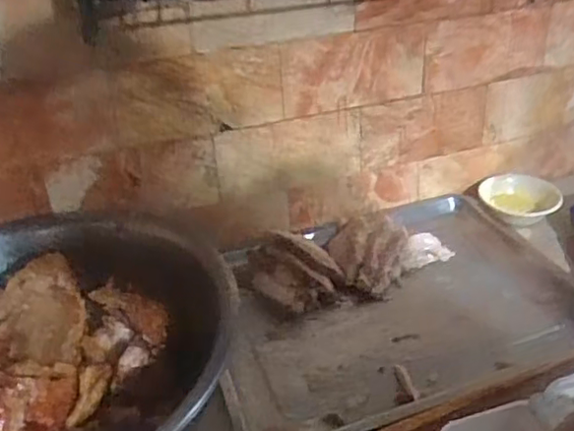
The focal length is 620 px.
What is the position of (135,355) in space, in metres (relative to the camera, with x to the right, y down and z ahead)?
(-0.152, 0.141, 0.646)

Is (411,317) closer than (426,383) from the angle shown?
No

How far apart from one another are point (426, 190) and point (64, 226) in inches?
20.23

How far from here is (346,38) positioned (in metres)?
0.77

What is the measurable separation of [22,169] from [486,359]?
560 millimetres

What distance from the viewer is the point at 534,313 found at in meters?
0.73

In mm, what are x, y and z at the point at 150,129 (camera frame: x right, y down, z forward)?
(-163, -104, 754)

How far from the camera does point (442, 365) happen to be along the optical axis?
67.1 centimetres

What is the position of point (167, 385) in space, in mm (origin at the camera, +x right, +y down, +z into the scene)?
(-117, 167, 633)

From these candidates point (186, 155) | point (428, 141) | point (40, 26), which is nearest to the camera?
point (40, 26)

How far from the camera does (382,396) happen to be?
2.122 ft

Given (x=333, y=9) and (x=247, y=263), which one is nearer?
(x=333, y=9)

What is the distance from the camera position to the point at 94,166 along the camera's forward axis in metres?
0.75

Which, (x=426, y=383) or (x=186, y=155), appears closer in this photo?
(x=426, y=383)

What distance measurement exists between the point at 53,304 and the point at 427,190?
1.824 feet

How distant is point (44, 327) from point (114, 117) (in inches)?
9.69

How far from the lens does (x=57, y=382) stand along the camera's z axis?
22.42 inches

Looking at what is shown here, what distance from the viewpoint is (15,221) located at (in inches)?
29.57

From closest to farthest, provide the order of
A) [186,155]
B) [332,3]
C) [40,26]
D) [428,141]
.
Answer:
[40,26]
[332,3]
[186,155]
[428,141]

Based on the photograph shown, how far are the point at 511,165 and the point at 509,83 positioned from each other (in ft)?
0.47

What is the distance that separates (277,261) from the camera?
81.0 cm

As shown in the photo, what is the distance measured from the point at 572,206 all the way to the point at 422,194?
8.42 inches

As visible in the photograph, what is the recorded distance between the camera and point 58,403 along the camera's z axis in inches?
21.98
